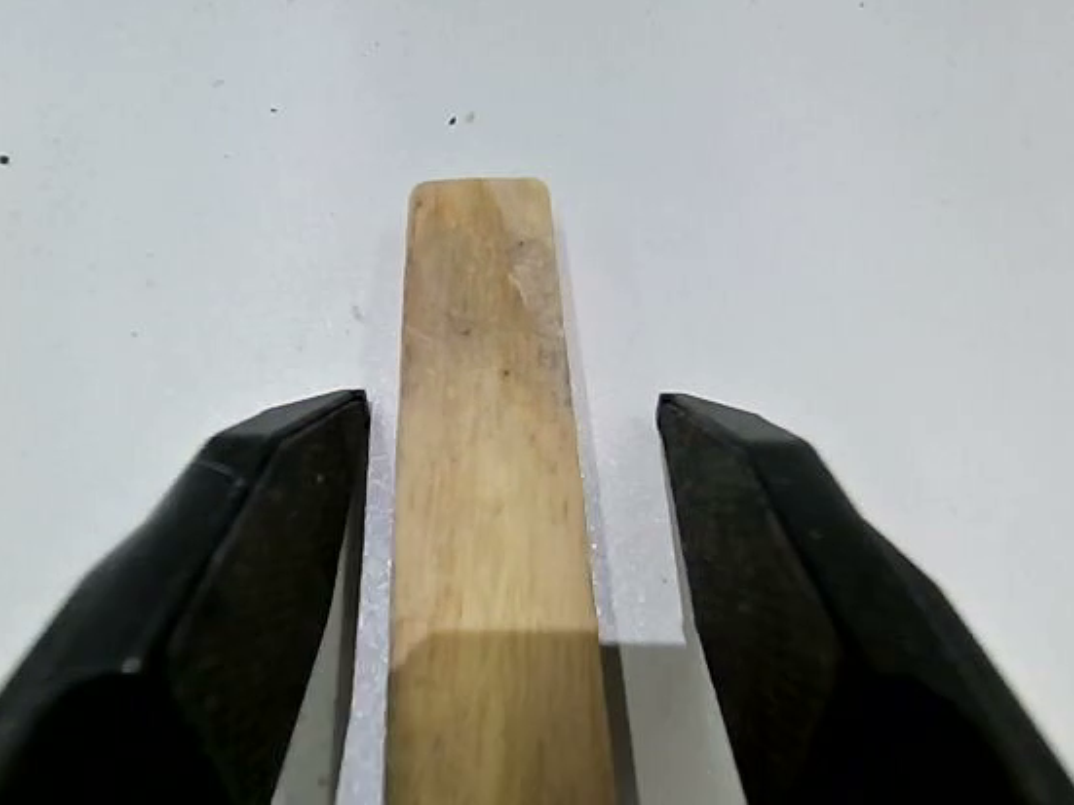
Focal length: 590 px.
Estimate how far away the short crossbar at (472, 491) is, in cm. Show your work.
Physical size ≈ 2.7 cm
Edge pixels: (396, 491), (583, 491)
Apparent size = 583 - 396 = 187 px
Distance from the camera = focal length · physical size / apparent size = 590 · 2.7 / 187 = 8.5 cm
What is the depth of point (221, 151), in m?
0.129
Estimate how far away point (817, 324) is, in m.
0.117
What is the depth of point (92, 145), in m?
0.128
